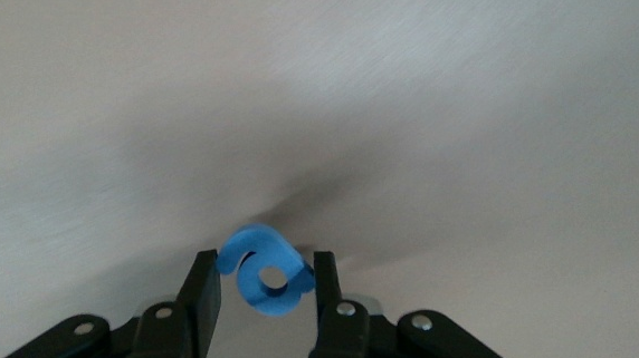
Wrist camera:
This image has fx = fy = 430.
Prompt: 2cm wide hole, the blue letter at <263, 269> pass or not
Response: No

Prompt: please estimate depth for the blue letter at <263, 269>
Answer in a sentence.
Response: The camera is separated from the blue letter at <263, 269> by 16.8cm.

